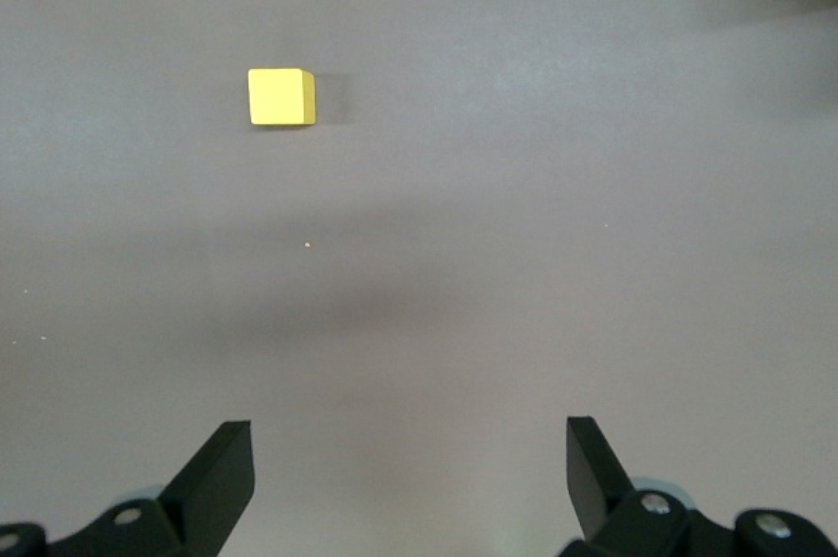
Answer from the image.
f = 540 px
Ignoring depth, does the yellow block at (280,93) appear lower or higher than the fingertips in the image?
higher
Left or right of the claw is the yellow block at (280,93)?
left
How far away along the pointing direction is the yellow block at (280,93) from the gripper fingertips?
34.0 centimetres
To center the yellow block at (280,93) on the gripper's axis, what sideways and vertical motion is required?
left by 13.5 centimetres / up by 14.9 centimetres
